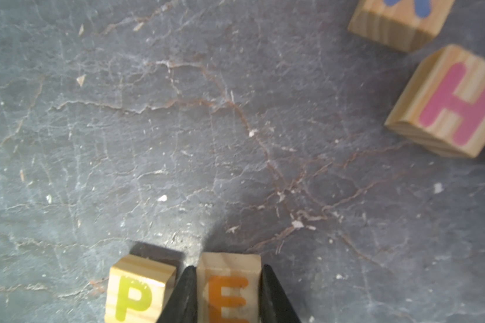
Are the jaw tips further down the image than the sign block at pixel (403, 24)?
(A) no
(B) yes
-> B
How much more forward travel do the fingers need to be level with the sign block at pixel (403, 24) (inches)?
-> 1.2 in
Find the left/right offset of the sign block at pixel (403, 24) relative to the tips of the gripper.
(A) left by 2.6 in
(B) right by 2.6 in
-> B
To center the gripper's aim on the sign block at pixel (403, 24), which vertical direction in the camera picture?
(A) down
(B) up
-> B
